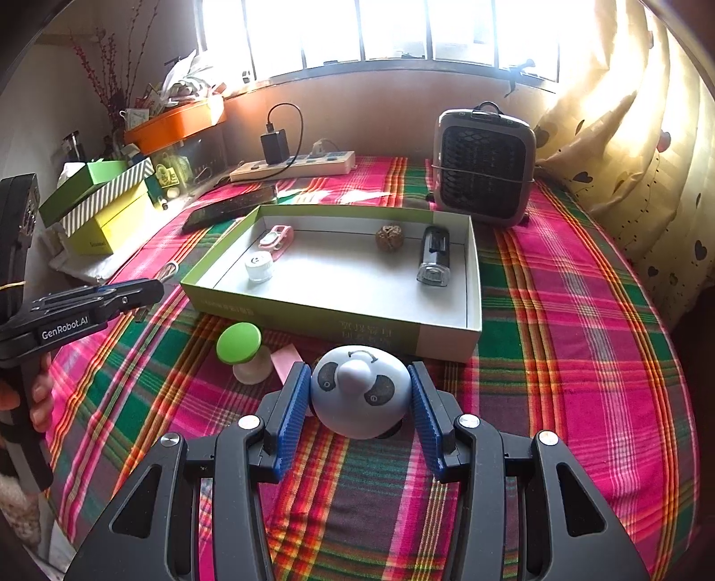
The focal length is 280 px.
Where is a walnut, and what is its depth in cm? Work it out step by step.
Pixel: (391, 238)
Edges: (376, 241), (403, 235)
Size in pixels = sqrt((403 - 376)^2 + (241 - 235)^2) = 28 px
Real size: about 2.7 cm
Depth = focal length * real size / size in pixels = 280 * 2.7 / 28 = 27.0 cm
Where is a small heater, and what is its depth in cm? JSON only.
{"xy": [485, 152], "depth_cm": 23.7}
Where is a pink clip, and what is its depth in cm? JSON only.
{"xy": [279, 238], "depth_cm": 27.2}
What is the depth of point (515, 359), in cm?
17.1
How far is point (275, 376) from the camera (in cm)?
18.2
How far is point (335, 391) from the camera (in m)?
0.107
